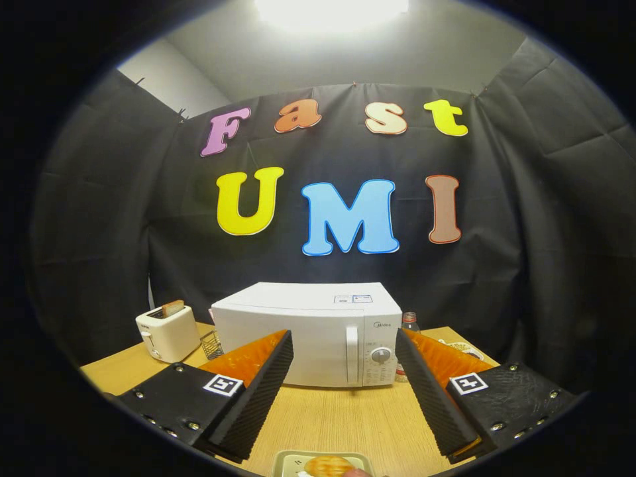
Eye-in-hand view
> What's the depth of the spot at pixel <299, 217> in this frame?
~815 millimetres
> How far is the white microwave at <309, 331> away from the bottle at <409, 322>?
~199 millimetres
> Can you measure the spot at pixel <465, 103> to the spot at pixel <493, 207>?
~698 millimetres
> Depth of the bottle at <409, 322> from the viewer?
~379 millimetres
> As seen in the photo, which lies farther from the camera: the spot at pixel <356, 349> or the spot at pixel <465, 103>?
the spot at pixel <465, 103>
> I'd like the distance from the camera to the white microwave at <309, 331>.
~366 millimetres
